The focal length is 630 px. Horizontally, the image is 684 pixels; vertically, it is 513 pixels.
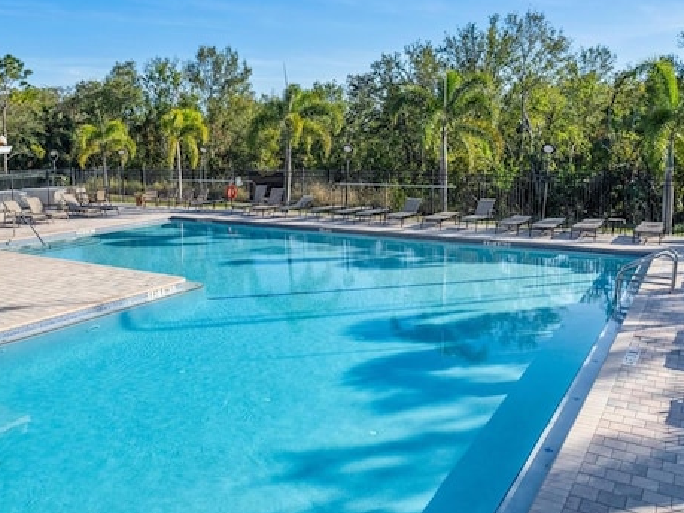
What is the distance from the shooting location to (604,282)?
12.0 m

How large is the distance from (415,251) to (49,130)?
2912 cm

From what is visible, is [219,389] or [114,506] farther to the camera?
[219,389]

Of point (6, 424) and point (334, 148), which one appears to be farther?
point (334, 148)

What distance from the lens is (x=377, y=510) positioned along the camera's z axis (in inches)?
191

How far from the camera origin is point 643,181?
1724 centimetres

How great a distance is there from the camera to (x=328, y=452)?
5.68m

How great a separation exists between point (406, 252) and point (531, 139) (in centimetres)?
841

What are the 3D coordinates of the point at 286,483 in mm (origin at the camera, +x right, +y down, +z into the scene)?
(-453, 1846, 5169)

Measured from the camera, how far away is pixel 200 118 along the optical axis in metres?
24.3

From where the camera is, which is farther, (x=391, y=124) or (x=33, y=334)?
(x=391, y=124)

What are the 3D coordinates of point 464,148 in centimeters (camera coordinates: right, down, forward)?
(360, -321, 1875)

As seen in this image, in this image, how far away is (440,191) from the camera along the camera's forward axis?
1883 centimetres

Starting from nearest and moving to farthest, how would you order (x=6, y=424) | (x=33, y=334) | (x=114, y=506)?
(x=114, y=506) → (x=6, y=424) → (x=33, y=334)

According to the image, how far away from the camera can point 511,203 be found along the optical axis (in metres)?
18.6

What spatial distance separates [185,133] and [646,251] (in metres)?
16.7

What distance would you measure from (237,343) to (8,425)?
10.4 ft

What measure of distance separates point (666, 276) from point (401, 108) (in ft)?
32.8

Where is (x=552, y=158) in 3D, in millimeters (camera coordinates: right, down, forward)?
(6189, -2897, 18911)

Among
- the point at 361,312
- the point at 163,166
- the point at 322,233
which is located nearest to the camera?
the point at 361,312

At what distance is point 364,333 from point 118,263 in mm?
7463

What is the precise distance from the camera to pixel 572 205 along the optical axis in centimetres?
1795

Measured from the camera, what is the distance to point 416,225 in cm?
1761
